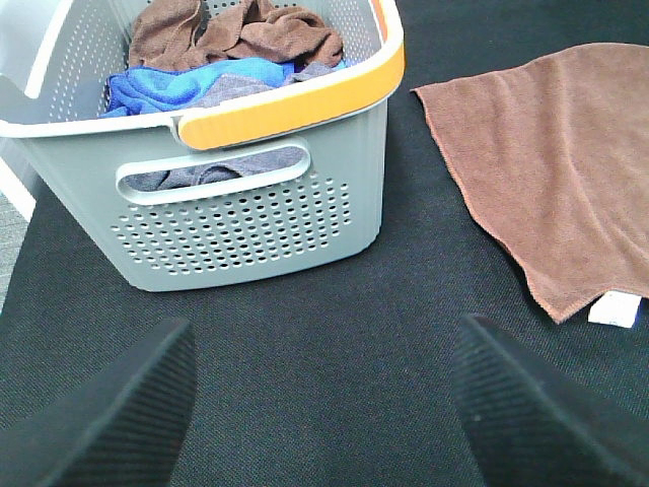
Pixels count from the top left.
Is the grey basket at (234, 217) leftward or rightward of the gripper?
left
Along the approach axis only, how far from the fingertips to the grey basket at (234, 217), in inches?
roughly 9.1 in
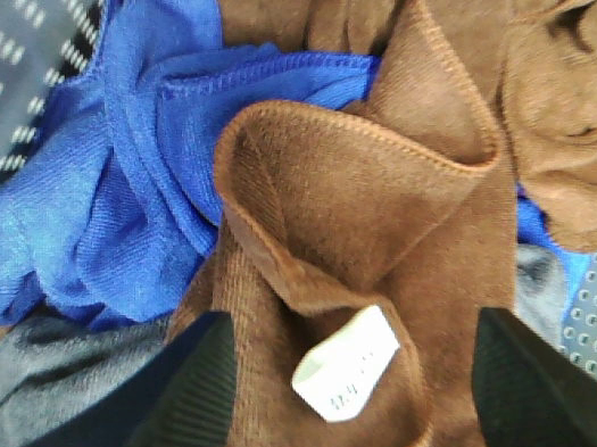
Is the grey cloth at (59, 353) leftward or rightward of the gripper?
left
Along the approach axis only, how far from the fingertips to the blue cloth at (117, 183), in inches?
roughly 3.1 in
